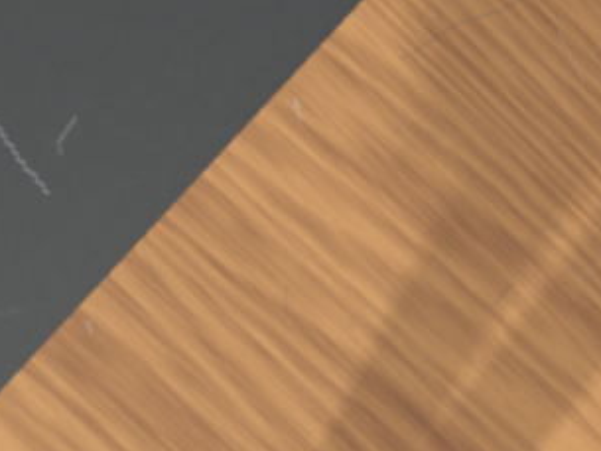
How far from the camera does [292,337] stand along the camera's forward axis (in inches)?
6.01

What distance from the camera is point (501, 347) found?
6.47 inches

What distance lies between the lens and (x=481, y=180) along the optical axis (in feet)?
0.555

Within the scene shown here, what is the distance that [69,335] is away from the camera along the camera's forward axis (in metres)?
0.141

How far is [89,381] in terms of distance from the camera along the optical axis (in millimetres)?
141

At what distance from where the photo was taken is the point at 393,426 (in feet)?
0.510

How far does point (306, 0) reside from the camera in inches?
6.49
